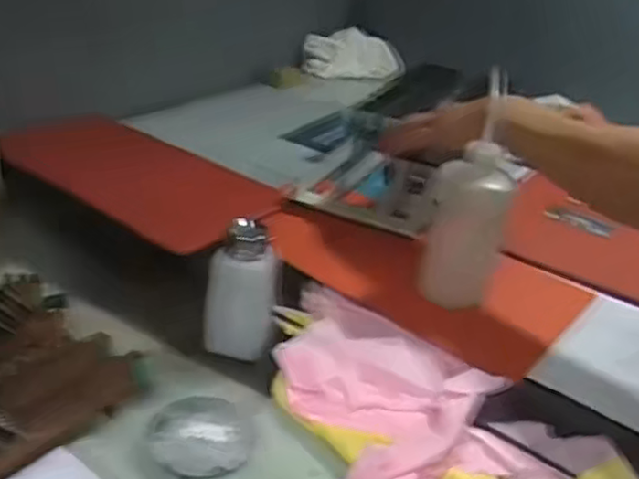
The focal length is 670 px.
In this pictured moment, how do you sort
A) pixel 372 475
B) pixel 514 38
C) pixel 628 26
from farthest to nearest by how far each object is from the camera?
pixel 514 38
pixel 628 26
pixel 372 475

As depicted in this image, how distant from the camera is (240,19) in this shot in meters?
1.571

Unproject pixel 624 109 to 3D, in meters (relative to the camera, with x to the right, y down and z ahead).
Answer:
(0.588, -0.251, 1.330)

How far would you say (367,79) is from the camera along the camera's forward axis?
1492mm

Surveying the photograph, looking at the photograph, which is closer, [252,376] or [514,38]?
[252,376]

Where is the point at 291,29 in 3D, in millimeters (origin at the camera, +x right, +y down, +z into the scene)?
(-66, -487, 1565)

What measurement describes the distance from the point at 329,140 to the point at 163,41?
2.265 feet

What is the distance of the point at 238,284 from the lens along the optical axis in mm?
605

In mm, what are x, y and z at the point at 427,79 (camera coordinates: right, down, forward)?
(203, -303, 1285)

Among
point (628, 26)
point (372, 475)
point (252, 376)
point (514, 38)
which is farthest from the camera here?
point (514, 38)

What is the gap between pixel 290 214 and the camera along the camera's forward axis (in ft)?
2.766

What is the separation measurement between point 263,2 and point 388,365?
116.6 centimetres

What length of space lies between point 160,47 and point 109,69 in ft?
0.434

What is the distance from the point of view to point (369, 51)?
4.928ft

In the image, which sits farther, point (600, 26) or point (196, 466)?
point (600, 26)

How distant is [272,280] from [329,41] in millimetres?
987

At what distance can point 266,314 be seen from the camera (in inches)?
25.18

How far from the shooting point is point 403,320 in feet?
2.244

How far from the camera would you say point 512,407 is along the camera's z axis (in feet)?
1.981

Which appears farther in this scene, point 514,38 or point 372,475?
point 514,38

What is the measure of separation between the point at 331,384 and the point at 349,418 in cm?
3.6

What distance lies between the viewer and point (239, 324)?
619 mm

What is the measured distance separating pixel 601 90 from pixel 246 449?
1128 millimetres
